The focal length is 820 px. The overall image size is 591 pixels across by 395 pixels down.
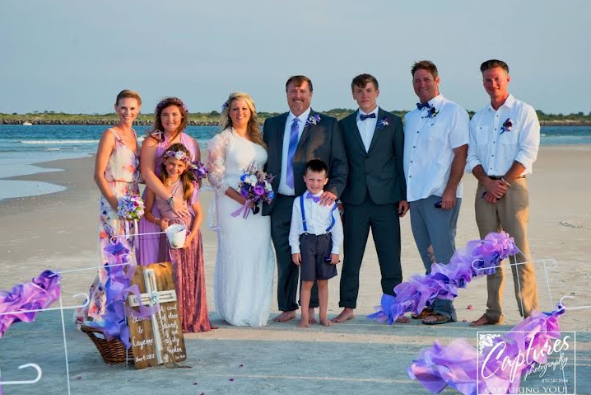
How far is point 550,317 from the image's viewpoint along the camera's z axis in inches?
187

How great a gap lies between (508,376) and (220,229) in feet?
10.7

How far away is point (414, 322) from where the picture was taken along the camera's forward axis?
7048mm

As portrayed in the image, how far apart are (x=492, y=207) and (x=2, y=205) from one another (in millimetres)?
11169

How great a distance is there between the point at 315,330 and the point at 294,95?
6.64 ft

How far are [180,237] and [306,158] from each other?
1.35 metres

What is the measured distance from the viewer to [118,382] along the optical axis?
5.35 metres

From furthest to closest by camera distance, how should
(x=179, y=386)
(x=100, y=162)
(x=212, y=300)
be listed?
(x=212, y=300) → (x=100, y=162) → (x=179, y=386)

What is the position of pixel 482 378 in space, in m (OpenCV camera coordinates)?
(1.07, 1.03, 4.66)

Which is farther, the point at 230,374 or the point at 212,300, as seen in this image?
the point at 212,300

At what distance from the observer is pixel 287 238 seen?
720 centimetres

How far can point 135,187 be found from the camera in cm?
708

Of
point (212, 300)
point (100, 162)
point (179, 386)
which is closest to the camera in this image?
point (179, 386)

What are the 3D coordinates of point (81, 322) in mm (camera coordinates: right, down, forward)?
(-1791, 1049, 6878)

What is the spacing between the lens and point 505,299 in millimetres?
7818

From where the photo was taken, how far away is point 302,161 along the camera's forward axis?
7117 mm

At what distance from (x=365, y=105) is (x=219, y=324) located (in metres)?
2.30

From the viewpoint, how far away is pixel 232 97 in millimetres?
7254

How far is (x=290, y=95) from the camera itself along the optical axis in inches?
282

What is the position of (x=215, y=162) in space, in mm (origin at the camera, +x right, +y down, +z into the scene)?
(-708, -312, 7224)

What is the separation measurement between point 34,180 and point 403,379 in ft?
59.7

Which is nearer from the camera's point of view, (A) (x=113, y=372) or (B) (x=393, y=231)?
(A) (x=113, y=372)

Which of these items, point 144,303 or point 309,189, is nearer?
point 144,303
